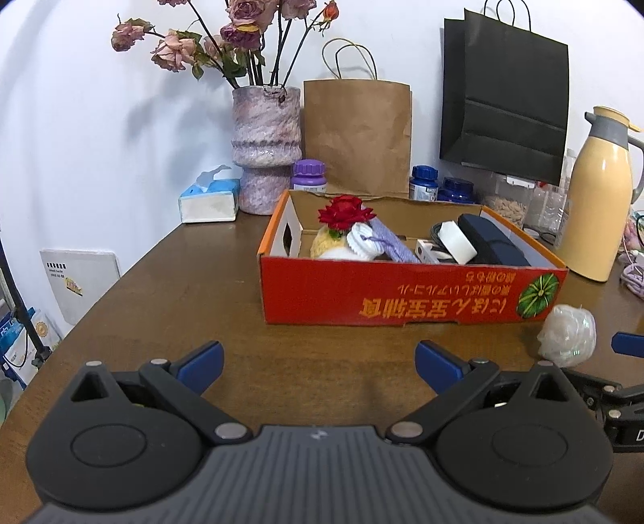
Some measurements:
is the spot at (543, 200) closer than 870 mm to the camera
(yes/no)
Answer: Yes
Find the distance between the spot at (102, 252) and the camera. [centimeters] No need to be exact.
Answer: It's roughly 73 cm from the lens.
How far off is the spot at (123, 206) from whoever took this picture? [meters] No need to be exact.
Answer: 0.66 m, roughly.
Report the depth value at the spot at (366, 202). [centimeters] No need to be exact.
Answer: Its depth is about 44 cm.
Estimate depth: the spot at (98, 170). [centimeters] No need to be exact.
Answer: Around 61 cm.
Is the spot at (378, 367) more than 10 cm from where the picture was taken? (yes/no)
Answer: Yes
